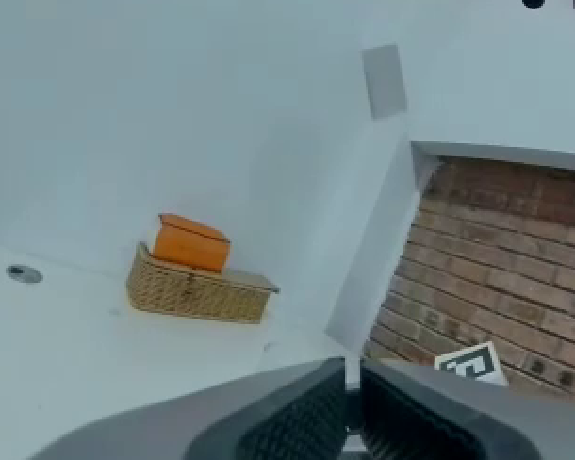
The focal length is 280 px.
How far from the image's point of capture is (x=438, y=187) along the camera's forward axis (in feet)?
2.788

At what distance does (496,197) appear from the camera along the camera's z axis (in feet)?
2.246

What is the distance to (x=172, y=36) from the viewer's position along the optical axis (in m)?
0.548

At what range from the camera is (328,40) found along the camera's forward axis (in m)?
0.743

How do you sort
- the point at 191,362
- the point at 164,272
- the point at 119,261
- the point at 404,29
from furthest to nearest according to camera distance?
the point at 404,29 > the point at 119,261 > the point at 164,272 > the point at 191,362

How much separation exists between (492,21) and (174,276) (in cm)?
121.3

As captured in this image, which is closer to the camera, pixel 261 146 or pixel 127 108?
pixel 127 108

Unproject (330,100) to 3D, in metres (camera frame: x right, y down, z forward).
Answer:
(0.118, -0.389, 0.803)

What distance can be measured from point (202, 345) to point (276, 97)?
60.5 cm

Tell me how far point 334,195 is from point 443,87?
0.509 meters

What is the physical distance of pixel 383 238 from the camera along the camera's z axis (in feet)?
2.768

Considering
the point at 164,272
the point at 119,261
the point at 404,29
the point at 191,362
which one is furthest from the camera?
the point at 404,29

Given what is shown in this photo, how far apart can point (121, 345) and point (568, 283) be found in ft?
3.060

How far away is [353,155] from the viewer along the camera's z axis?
888 millimetres

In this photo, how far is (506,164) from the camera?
0.681m

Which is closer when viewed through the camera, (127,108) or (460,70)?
(127,108)

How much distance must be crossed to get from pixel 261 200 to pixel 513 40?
3.039 feet

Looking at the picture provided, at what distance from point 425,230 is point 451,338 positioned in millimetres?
351

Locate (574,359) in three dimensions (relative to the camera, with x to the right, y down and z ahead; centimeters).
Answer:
(64.7, 31.7, 41.7)

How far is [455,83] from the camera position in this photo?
736 mm

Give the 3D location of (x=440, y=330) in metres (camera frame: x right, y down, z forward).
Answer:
(0.427, 0.297, 0.710)

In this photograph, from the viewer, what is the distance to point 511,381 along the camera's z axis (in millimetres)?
517
